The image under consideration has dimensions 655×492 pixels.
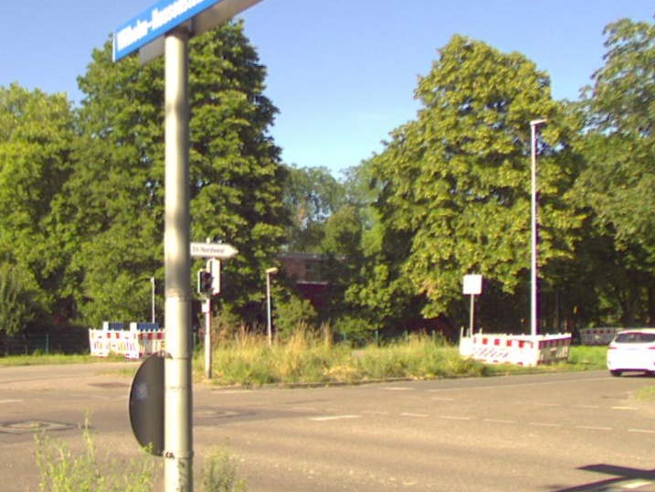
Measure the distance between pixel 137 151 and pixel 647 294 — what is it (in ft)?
148

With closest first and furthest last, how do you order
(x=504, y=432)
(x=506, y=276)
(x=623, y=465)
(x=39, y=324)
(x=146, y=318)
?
(x=623, y=465)
(x=504, y=432)
(x=39, y=324)
(x=146, y=318)
(x=506, y=276)

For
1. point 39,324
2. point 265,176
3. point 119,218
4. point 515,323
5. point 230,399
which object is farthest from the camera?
point 515,323

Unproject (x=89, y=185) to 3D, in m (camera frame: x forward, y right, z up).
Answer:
(46.86, -12.42, 3.20)

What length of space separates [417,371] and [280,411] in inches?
471

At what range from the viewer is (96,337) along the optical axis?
37098 mm

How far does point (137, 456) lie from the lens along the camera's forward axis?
1005cm

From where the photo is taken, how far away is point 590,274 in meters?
58.8

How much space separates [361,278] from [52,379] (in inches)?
1017

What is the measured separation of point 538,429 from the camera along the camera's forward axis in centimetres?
1499

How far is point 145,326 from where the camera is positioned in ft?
124

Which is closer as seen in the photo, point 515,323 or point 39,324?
point 39,324

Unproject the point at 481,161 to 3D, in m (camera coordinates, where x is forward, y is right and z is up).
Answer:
(56.32, 8.54, 4.68)

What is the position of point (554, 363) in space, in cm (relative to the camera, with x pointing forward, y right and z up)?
(3478, 786, -413)

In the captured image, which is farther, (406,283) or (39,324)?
(406,283)

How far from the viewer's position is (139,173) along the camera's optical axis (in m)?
47.0

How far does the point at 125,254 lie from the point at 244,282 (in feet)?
19.8

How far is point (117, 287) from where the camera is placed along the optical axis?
37602mm

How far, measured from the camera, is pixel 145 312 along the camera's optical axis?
3758 cm

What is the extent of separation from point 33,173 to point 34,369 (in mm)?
17792

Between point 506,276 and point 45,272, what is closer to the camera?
point 45,272

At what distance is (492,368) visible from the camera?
34.2 meters

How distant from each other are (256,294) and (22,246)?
12349mm
